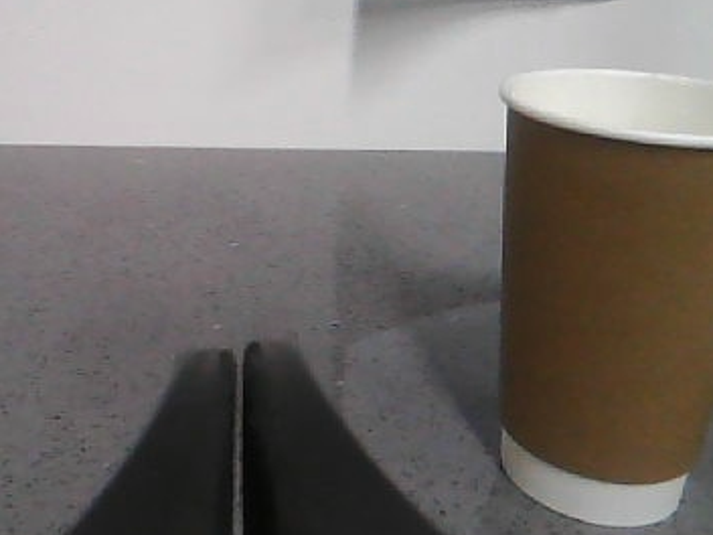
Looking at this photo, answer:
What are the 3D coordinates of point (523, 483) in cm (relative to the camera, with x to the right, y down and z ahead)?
(5.3, 6.9, 34.6)

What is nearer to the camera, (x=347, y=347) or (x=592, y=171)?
(x=592, y=171)

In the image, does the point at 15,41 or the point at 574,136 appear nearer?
the point at 574,136

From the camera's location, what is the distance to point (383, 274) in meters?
0.505

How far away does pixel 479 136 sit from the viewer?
0.743 metres

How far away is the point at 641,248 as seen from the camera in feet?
0.975

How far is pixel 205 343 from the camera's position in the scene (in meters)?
0.416

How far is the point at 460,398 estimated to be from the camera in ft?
1.304

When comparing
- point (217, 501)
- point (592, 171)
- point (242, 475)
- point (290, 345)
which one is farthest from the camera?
point (290, 345)

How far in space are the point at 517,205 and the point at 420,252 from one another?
0.211 metres

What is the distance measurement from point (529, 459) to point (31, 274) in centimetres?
24.7

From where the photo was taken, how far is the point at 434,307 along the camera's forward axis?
473mm

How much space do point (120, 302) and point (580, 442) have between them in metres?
0.212

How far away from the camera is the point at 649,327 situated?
0.308 metres

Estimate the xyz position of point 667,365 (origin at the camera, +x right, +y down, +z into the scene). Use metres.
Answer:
(0.090, 0.028, 0.315)

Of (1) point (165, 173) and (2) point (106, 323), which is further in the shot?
(1) point (165, 173)

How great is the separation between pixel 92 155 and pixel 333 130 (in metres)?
0.175

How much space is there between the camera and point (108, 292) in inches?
17.83

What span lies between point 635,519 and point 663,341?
0.201 ft

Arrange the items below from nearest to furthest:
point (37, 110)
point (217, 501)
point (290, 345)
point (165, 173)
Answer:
1. point (217, 501)
2. point (290, 345)
3. point (165, 173)
4. point (37, 110)

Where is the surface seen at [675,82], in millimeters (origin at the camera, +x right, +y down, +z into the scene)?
(110, -65, 361)

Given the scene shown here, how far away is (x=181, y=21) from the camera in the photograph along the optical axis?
66.4 cm

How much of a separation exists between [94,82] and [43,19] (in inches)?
2.15
